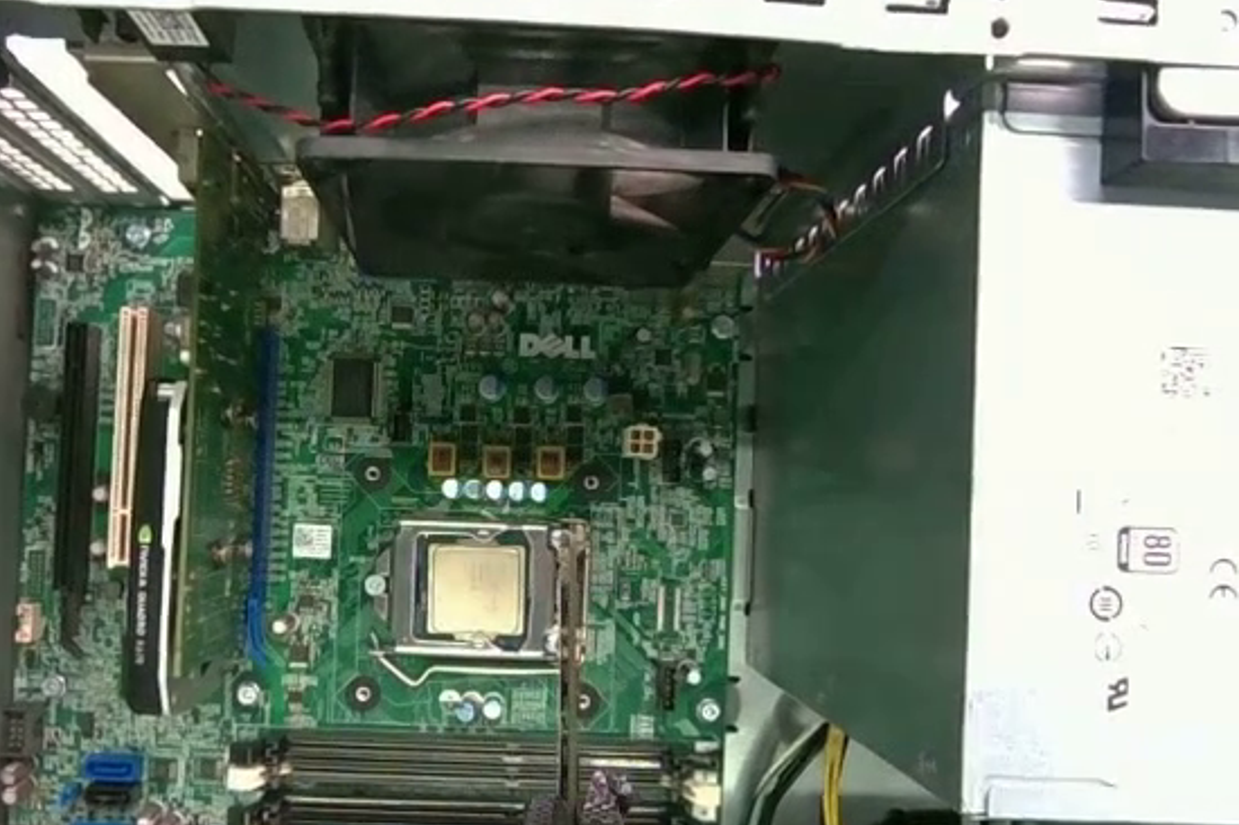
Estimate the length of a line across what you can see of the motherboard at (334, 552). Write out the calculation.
True span ~ 24.2 cm
Edges: (23, 525), (728, 587)
Span in the image = sqrt((728 - 23)**2 + (587 - 525)**2) = 708 px
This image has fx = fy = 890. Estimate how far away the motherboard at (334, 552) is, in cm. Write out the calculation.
Depth = focal length * true span / span in the image = 890 * 24.2 / 708 = 30.4 cm
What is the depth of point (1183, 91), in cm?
15.7
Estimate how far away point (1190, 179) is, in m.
0.164
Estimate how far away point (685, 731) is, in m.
0.306
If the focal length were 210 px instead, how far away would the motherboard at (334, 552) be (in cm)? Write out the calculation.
Depth = focal length * true span / span in the image = 210 * 24.2 / 708 = 7.2 cm
